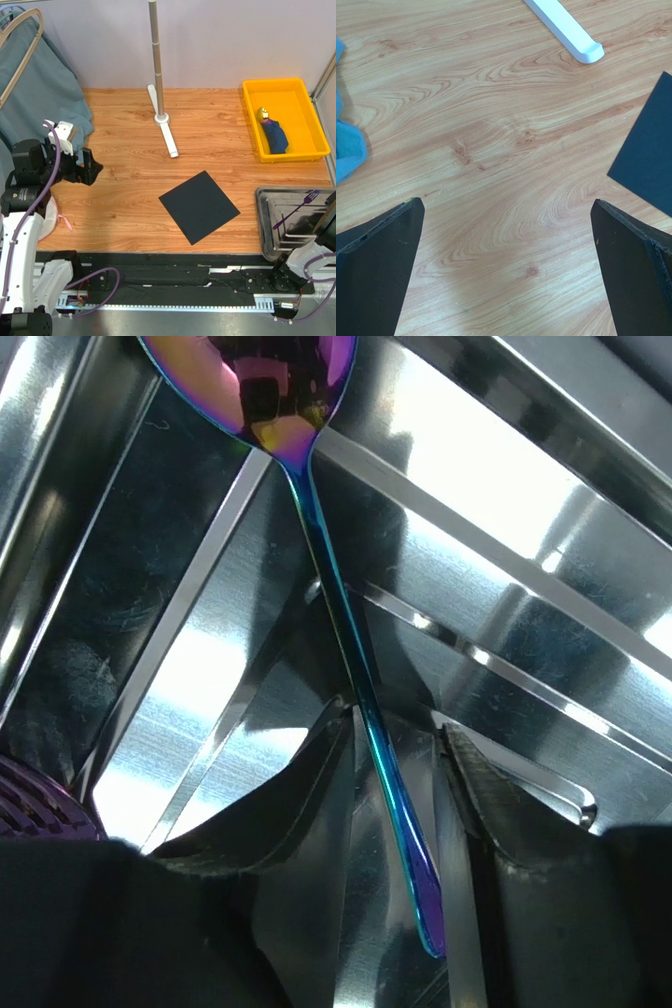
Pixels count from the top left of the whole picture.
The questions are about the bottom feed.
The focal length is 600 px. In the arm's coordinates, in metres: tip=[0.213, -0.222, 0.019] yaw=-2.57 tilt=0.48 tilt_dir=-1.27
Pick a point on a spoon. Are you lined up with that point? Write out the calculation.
Spoon: at (344, 603)
Where the gripper would land: (389, 729)
Error right in the image ≈ -0.010 m
Error up in the image ≈ 0.035 m
Image right, in the arm's axes = (cos(yaw), sin(yaw)) = (cos(-2.57), sin(-2.57)) = (-0.841, -0.541)
Image up, in the arm's axes = (-sin(yaw), cos(yaw)) = (0.541, -0.841)
Move = error right · image right + error up · image up = -0.010 · (-0.841, -0.541) + 0.035 · (0.541, -0.841) = (0.027, -0.024) m
Target = tip + move = (0.213, -0.222) + (0.027, -0.024) = (0.240, -0.246) m
Distance to move = √(0.027² + (-0.024)²) = 0.036 m
Lined up (within 0.02 m)? 0.036 ≥ 0.02, so no
